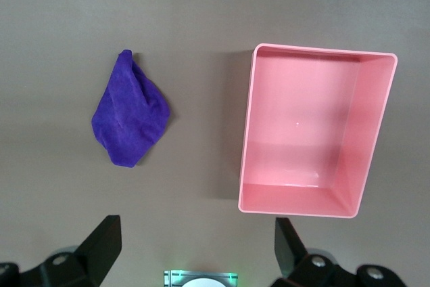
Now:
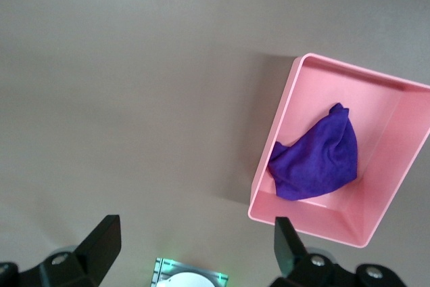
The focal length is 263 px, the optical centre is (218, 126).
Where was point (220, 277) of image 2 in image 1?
[231, 277]
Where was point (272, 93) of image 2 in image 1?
[239, 89]
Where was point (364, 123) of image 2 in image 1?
[331, 99]
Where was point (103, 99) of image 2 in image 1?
[79, 127]
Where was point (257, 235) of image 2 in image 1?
[256, 227]
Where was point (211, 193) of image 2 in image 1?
[202, 196]
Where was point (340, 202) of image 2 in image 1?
[326, 179]
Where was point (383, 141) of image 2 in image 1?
[353, 112]
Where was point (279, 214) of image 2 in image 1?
[269, 203]
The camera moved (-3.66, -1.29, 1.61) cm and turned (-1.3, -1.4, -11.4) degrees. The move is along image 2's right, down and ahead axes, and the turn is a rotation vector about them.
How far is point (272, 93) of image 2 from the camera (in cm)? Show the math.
Match in image 1: (239, 89)
Lens distortion: small
Without the rotation = (239, 89) rotated by (1.3, 1.4, 11.4) degrees = (253, 88)
Parallax in x = 253 − 272 = -19 px
Pixels from centre = 253 − 218 = 35 px
Depth = (focal length × move right − pixels from centre × move ahead) ÷ parallax = (263 × (-3.66) − 35 × 1.61) ÷ (-19) = (-962.58 − 56.35) ÷ (-19) = -1018.93 ÷ (-19) = 53.6 cm
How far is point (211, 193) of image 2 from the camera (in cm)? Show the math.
Match in image 1: (202, 196)
Lens distortion: small
Without the rotation = (202, 196) rotated by (1.3, 1.4, 11.4) degrees = (196, 186)
Parallax in x = 196 − 211 = -15 px
Pixels from centre = 196 − 218 = -22 px
Depth = (focal length × move right − pixels from centre × move ahead) ÷ parallax = (263 × (-3.66) − (-22) × 1.61) ÷ (-15) = (-962.58 − (-35.42)) ÷ (-15) = -927.16 ÷ (-15) = 61.8 cm
